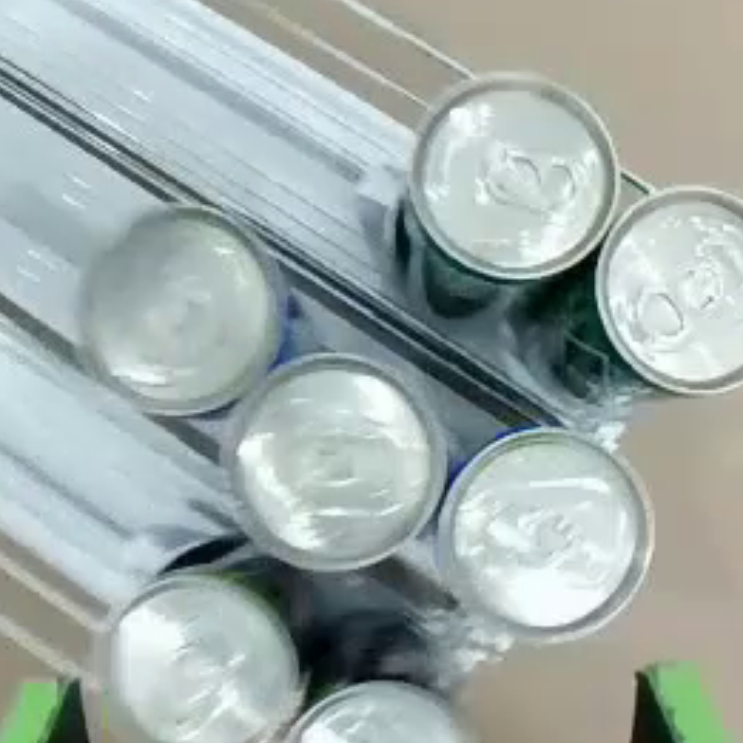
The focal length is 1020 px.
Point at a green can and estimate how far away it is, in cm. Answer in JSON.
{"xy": [678, 308], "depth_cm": 24.2}
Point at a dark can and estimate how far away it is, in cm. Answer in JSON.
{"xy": [508, 206], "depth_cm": 24.5}
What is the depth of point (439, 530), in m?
0.239
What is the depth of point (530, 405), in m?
0.376
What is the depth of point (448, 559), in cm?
23.9
